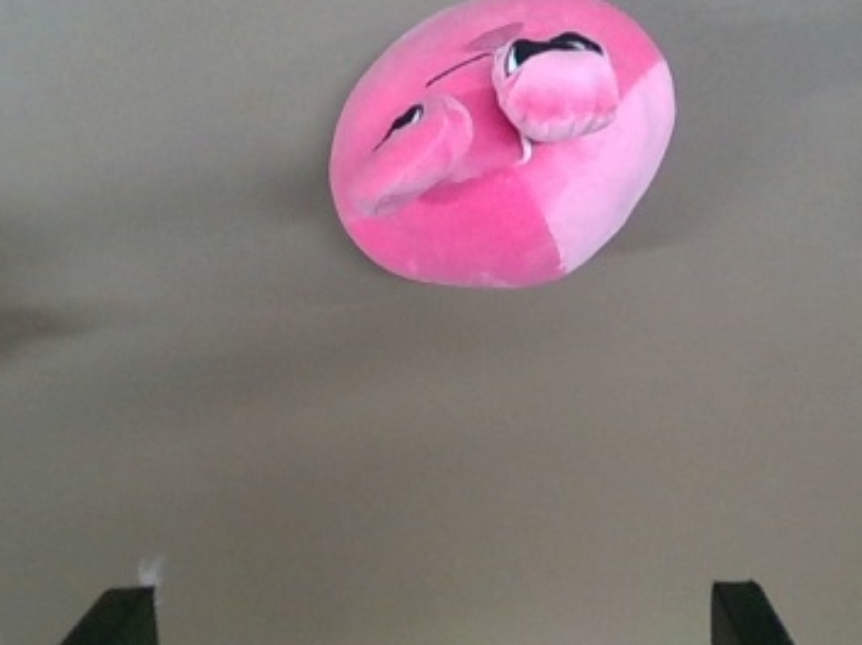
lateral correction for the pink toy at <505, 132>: right
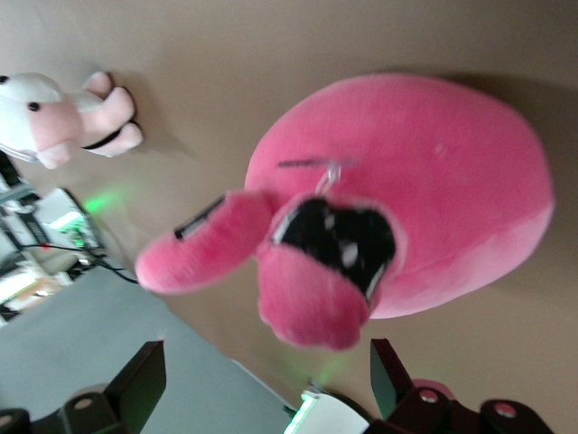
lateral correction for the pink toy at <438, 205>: right
